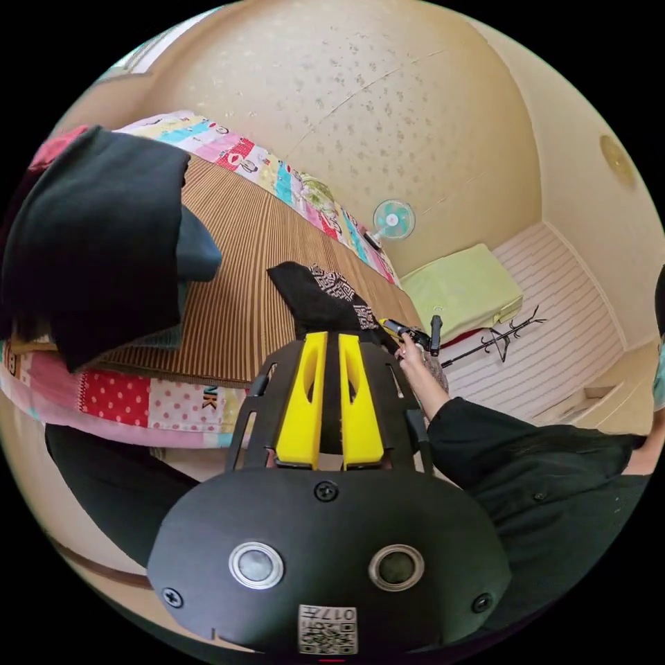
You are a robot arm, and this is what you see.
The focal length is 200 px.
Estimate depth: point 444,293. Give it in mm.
2203 mm.
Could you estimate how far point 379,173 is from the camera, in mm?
1309 mm.
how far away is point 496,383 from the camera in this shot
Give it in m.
1.964 m.
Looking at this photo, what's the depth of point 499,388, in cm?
192.7 cm.
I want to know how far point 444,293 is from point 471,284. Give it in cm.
37.5 cm.
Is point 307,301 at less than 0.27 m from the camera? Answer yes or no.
No.
